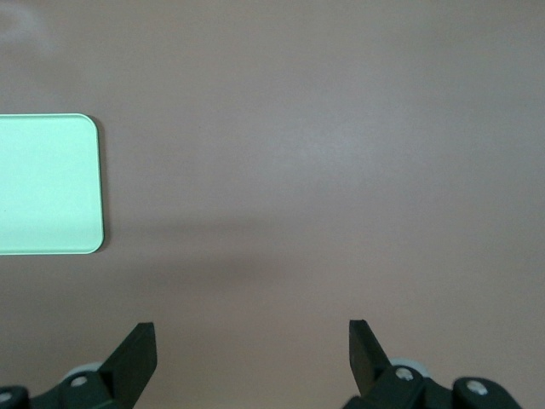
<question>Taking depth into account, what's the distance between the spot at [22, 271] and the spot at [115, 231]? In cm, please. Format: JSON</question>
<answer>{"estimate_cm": 20.6}</answer>
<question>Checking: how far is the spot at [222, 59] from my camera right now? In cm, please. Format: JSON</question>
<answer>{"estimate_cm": 60.8}</answer>
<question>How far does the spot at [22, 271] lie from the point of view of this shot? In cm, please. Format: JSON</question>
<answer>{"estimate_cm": 64.7}</answer>
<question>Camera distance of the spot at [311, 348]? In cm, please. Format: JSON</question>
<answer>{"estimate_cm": 66.0}</answer>
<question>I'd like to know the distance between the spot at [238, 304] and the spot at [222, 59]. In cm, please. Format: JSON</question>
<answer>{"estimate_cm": 47.0}</answer>
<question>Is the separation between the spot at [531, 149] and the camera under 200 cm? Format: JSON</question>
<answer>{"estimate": true}</answer>
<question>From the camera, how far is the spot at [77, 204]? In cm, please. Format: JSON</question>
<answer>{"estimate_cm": 63.0}</answer>
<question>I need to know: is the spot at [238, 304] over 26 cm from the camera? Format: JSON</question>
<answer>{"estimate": true}</answer>
